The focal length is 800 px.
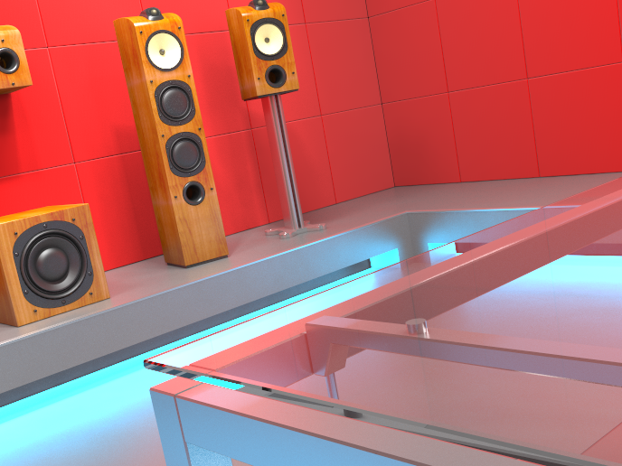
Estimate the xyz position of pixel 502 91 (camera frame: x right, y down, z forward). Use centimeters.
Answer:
(98, -73, 418)

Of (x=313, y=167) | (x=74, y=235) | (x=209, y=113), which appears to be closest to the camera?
(x=74, y=235)

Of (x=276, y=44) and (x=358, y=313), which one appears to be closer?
(x=358, y=313)

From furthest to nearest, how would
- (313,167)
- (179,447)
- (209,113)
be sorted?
(313,167), (209,113), (179,447)

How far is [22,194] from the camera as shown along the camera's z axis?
132 inches

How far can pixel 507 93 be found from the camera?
13.7 ft

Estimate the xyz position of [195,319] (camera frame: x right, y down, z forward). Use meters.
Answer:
(-0.43, 0.32, 2.99)

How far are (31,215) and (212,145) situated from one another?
1.35 meters

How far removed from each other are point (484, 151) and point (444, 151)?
0.27 metres

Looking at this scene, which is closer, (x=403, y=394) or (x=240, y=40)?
(x=403, y=394)

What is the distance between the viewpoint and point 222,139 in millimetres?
4043

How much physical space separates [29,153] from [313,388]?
131 inches

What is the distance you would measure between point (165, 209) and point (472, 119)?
1.86 m

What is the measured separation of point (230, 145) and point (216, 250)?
874mm

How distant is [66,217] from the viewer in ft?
9.34

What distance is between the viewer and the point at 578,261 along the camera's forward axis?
17.4 inches

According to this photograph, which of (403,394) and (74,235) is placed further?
(74,235)

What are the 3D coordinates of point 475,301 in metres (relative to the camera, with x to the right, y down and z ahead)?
(0.08, 0.03, 0.40)

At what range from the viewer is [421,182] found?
472 cm

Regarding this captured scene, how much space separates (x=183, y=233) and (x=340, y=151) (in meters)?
1.54

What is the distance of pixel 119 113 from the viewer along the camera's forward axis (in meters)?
3.67

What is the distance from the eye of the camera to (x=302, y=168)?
439 cm

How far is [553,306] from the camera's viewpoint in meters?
0.37
